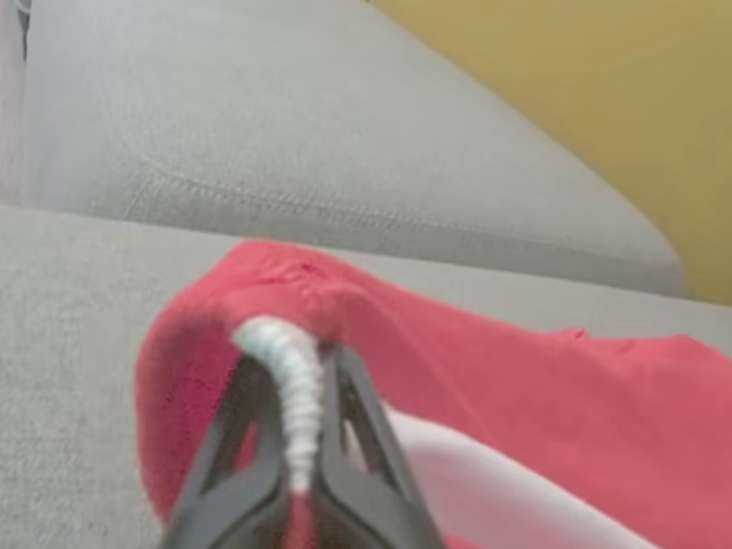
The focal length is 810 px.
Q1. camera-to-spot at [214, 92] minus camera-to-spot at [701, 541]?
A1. 0.446 meters.

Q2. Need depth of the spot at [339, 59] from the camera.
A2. 0.849 meters.

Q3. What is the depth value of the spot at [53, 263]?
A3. 0.305 meters.

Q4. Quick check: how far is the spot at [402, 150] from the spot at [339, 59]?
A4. 0.220 meters.

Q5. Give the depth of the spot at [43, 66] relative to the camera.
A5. 0.885 meters.

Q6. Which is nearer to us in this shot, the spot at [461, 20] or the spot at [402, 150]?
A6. The spot at [402, 150].

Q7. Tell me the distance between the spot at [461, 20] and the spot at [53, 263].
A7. 1.109 meters.

